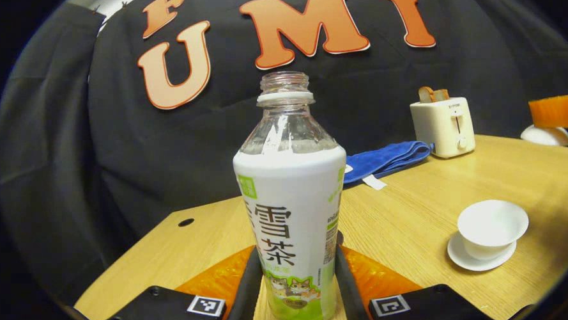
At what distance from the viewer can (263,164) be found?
80 millimetres

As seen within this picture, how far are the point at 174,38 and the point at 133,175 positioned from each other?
0.559 meters

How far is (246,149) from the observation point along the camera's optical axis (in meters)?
0.090

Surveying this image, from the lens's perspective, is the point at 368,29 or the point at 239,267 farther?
the point at 368,29

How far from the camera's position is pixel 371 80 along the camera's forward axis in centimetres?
51.4

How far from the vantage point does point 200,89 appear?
531mm

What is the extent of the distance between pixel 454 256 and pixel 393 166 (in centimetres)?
32.0

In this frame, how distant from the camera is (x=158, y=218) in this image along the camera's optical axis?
2.052ft

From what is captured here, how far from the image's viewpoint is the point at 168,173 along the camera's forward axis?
0.594 metres

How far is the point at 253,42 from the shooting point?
49.1cm

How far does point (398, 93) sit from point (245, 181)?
62.1 centimetres

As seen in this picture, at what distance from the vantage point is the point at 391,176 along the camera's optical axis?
397 millimetres

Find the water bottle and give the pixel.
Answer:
(289, 207)

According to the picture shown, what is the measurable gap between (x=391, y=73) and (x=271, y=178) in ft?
2.049

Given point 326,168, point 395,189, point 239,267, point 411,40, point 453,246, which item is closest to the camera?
point 326,168

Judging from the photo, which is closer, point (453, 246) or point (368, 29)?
point (453, 246)

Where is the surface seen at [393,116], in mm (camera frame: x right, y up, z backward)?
(335, 154, -549)

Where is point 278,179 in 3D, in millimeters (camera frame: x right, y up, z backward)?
(-2, -9, -80)
